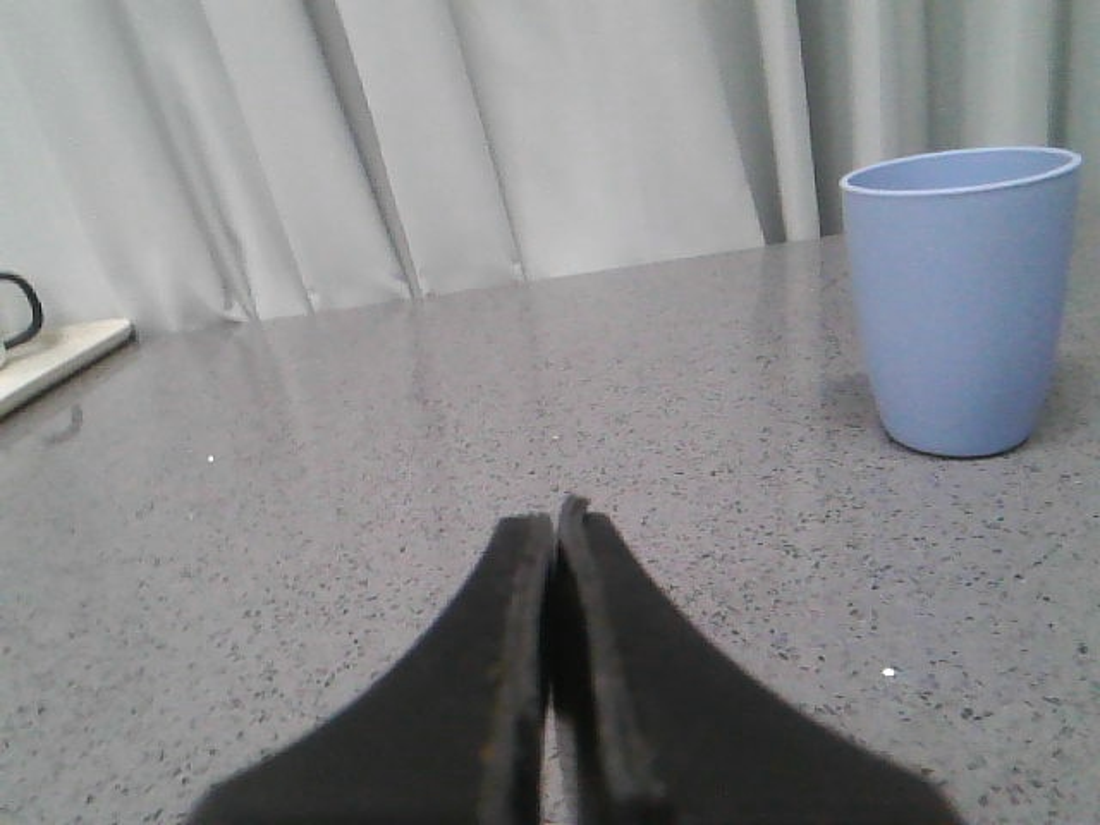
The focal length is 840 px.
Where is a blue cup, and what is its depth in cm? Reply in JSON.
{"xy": [959, 236], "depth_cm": 28.2}
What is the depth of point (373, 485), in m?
0.383
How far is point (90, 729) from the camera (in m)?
0.258
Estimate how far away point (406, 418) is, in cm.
45.5
